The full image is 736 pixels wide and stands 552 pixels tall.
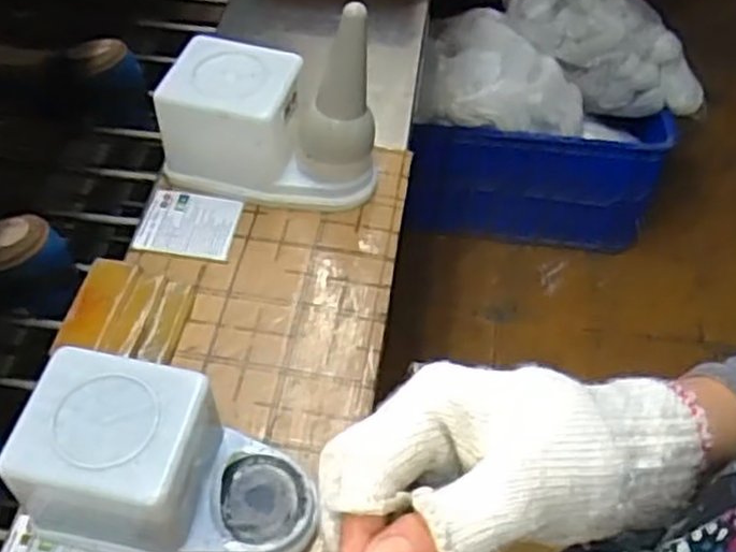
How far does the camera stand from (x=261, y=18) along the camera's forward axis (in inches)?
40.39

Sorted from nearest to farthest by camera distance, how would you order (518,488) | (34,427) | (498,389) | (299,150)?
(518,488)
(498,389)
(34,427)
(299,150)

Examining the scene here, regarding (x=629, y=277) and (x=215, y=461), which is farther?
(x=629, y=277)

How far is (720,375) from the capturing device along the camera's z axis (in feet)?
1.108

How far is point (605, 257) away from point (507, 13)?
571 mm

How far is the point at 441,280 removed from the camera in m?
1.686

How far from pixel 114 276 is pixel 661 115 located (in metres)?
1.283

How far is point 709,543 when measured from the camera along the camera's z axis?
230mm

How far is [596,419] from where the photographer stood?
0.933ft

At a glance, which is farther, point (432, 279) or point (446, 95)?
point (432, 279)

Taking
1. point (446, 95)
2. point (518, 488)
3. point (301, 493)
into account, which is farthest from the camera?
point (446, 95)

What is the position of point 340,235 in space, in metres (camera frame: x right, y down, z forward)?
(-0.026, -0.037, 0.750)

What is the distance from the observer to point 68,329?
634mm

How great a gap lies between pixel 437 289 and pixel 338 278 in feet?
3.160

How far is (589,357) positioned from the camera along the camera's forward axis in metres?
1.734

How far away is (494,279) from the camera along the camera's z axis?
1716 mm

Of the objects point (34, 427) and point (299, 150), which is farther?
point (299, 150)

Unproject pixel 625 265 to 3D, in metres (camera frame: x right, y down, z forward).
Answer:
(0.567, -0.022, 1.809)

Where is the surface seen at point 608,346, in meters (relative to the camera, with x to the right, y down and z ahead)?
(0.511, 0.150, 1.745)

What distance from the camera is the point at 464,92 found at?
4.998 feet

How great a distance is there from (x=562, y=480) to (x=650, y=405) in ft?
0.176

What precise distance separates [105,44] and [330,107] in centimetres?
32.0

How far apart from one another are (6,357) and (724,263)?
151.5 centimetres
